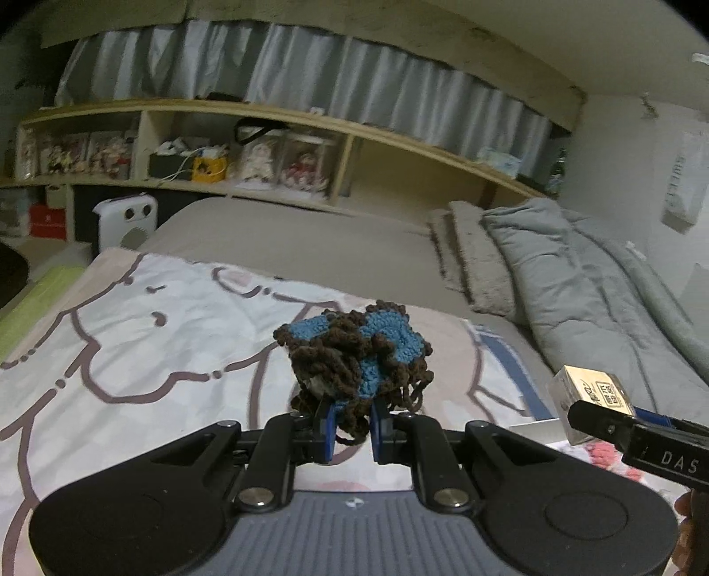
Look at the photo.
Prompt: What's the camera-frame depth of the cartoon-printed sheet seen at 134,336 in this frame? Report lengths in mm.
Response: Maybe 351 mm.

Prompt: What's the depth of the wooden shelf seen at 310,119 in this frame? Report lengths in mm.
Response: Maybe 861 mm.

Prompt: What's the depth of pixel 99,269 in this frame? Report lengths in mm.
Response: Maybe 426 mm.

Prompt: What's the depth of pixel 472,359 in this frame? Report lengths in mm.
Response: Maybe 522 mm.

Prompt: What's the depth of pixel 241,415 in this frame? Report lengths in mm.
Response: Maybe 320 mm.

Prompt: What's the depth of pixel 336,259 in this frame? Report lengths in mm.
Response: Maybe 758 mm.

